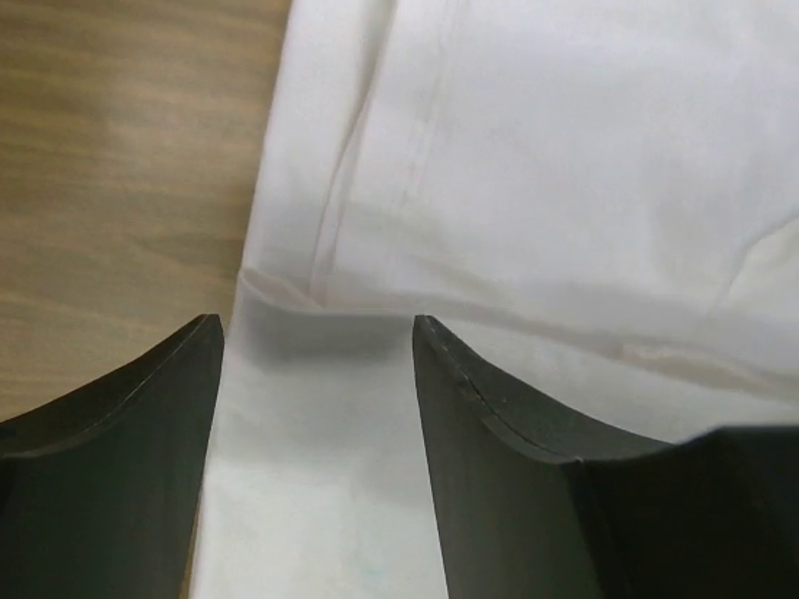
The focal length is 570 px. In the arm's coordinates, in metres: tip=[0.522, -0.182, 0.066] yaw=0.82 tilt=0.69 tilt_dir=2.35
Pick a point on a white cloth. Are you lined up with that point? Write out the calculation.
White cloth: at (533, 136)
Spot straight below the gripper: (316, 291)
Gap right in the image ≈ 0.068 m
Gap up in the image ≈ 0.051 m
Image right, in the arm's axes = (cos(yaw), sin(yaw)) = (cos(0.82), sin(0.82)) = (0.682, 0.731)
Image up, in the arm's axes = (-sin(yaw), cos(yaw)) = (-0.731, 0.682)
Move = gap right * image right + gap up * image up = 0.068 * (0.682, 0.731) + 0.051 * (-0.731, 0.682) = (0.009, 0.084) m
New position = tip + move = (0.522, -0.182) + (0.009, 0.084) = (0.531, -0.098) m
Distance to move = sqrt(0.009^2 + 0.084^2) = 0.084 m
Lined up (within 0.02 m)? 0.084 >= 0.02, so no
